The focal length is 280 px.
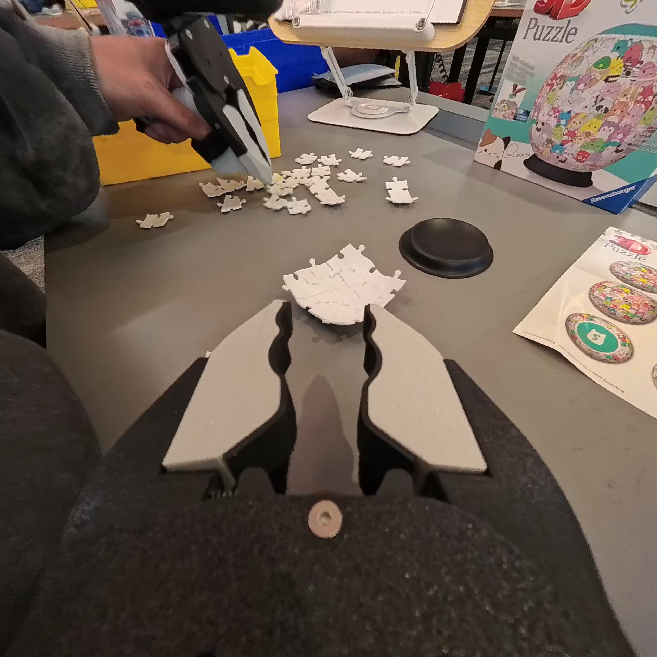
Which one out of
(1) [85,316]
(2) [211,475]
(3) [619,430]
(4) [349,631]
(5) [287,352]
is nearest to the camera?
(4) [349,631]

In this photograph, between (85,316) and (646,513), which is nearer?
(646,513)

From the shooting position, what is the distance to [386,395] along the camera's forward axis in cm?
7.9

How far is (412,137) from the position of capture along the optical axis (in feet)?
1.554

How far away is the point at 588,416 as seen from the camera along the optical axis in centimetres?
17.5

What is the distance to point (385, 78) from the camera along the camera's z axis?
0.686 m

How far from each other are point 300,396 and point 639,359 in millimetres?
243

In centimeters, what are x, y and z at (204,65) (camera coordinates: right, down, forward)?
(-11.0, -23.3, 24.5)

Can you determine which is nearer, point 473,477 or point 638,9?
point 473,477

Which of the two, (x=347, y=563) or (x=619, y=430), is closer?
(x=347, y=563)

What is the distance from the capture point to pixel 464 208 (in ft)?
1.075

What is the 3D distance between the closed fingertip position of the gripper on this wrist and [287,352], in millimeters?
33

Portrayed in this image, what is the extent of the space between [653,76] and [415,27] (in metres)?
0.270

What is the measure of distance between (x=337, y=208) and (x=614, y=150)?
0.962ft

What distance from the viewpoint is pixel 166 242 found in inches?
12.10

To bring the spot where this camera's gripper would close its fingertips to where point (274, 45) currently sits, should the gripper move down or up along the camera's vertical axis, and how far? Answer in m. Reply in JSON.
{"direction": "up", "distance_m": 0.634}

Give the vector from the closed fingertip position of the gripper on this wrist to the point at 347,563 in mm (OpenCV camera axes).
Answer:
(4, 48, -99)

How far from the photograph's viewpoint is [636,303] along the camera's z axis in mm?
225

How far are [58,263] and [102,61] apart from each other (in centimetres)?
19.3

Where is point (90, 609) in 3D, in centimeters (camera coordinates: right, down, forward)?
(-3.4, 4.0, 3.9)

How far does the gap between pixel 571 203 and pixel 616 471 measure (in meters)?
0.313

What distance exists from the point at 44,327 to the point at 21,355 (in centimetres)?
7.8

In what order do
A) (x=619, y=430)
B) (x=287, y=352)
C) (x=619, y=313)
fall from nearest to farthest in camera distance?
1. (x=287, y=352)
2. (x=619, y=430)
3. (x=619, y=313)

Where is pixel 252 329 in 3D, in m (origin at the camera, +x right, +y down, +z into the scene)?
(-0.029, 0.000, 0.105)

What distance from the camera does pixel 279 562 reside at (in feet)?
0.144

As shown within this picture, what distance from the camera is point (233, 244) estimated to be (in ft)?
0.986

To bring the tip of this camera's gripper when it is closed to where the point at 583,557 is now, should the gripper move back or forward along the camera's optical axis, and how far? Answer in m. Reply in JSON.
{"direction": "back", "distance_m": 0.095}
